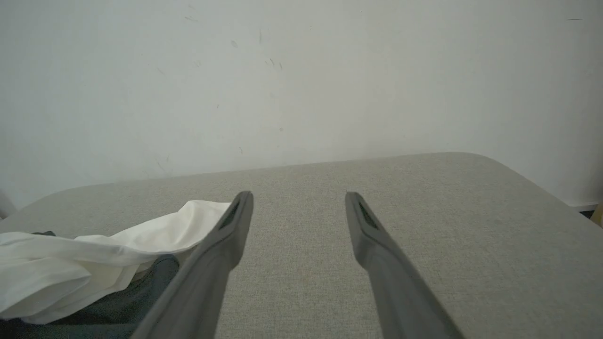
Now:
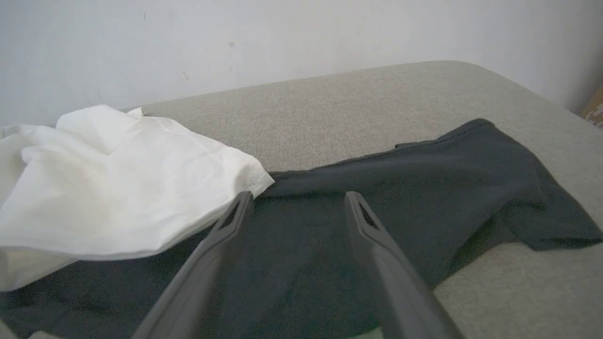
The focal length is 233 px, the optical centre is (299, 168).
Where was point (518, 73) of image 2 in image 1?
[535, 159]
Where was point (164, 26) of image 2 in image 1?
[231, 114]
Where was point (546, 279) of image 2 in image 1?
out of view
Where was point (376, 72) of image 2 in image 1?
[401, 163]
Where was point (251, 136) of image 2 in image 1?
[303, 217]
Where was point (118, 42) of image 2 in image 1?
[194, 123]
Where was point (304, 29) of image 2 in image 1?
[340, 121]
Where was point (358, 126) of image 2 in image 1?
[388, 217]
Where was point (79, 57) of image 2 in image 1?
[160, 131]
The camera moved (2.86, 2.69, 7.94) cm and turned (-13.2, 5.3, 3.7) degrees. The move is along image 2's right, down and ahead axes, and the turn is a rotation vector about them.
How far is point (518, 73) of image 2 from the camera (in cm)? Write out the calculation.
In image 1: (535, 159)
Lens distortion: too large to triangulate
Depth by eye ≈ 53.5 cm
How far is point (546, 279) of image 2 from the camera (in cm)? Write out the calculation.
In image 1: out of view, so can't triangulate
Depth by eye ≈ 12.0 cm
